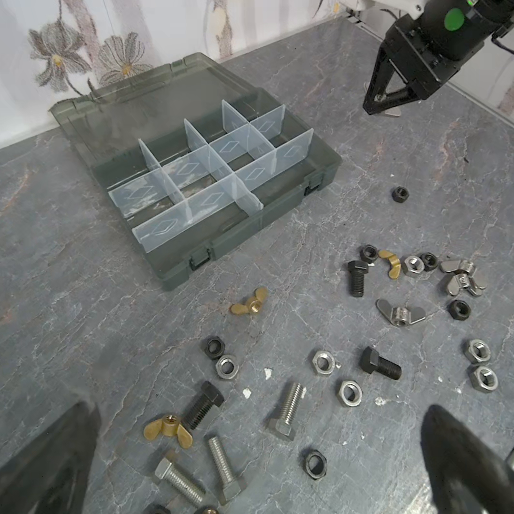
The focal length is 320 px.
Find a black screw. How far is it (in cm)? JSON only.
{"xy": [371, 361], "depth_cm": 35.1}
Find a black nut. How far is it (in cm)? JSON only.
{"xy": [458, 309], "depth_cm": 41.0}
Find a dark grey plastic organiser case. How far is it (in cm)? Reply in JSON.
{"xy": [200, 155], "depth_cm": 45.7}
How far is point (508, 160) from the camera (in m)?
0.55
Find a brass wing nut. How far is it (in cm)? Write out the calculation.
Position in the image: (168, 427)
Endpoints: (147, 424), (191, 434)
Size in pixels = √((191 − 147)² + (434 − 424)²) = 45 px
Physical size ≈ 4.5 cm
Depth = focal length × physical size / size in pixels = 320 × 4.5 / 45 = 32.0 cm
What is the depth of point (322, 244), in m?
0.45
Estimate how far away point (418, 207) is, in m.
0.49
